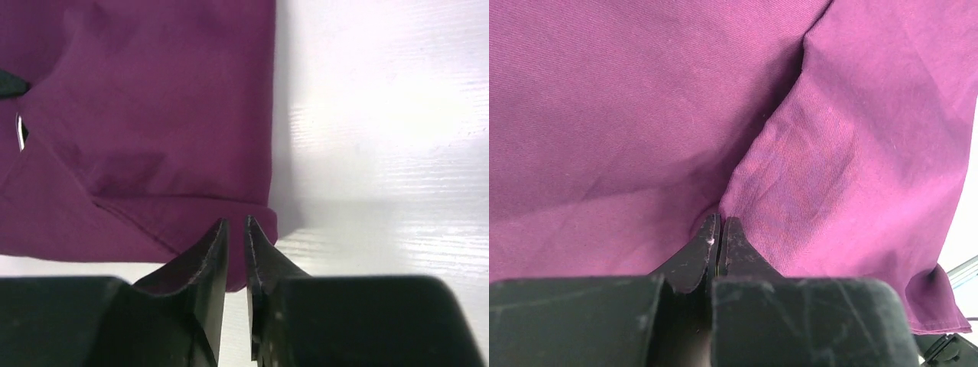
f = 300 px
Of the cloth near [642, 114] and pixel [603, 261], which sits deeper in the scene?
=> The more distant is pixel [603, 261].
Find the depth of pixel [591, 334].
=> Maybe 30 mm.
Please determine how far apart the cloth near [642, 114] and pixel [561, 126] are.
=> approx 34 mm
